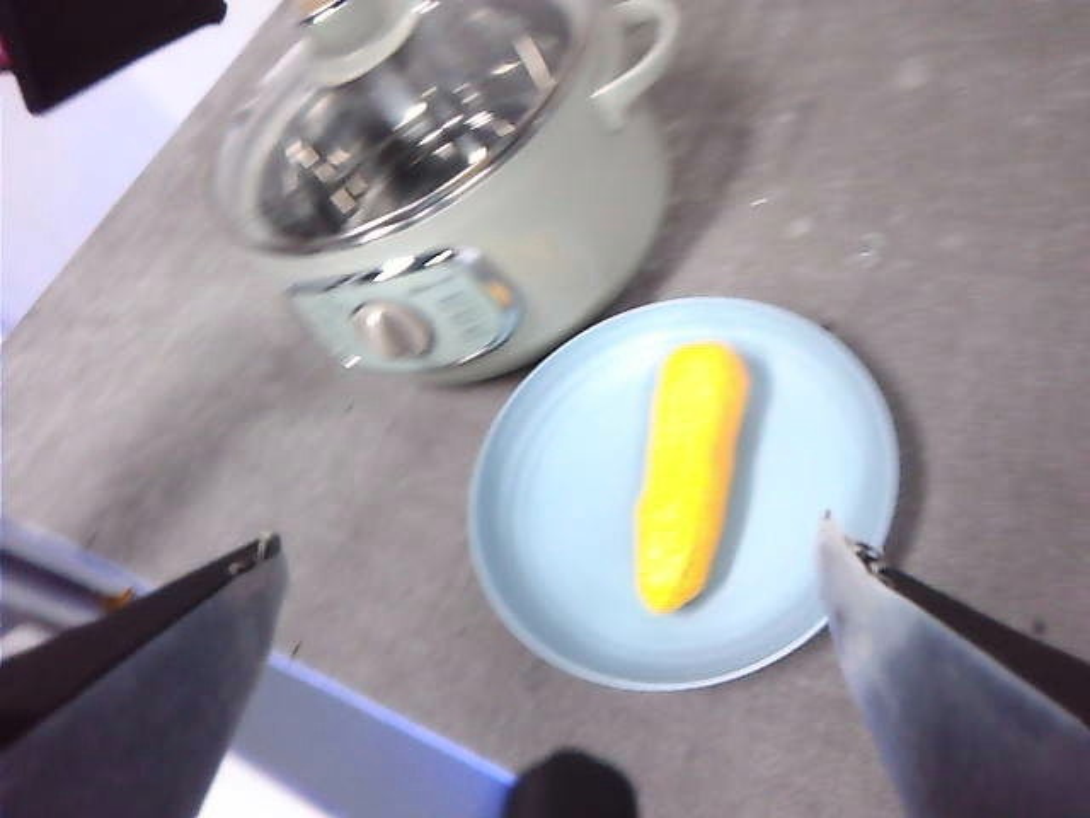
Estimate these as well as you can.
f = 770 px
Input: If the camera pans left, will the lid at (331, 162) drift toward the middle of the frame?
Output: yes
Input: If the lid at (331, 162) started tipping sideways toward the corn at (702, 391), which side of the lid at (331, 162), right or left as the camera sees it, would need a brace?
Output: right
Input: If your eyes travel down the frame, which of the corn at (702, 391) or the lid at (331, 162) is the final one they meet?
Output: the corn
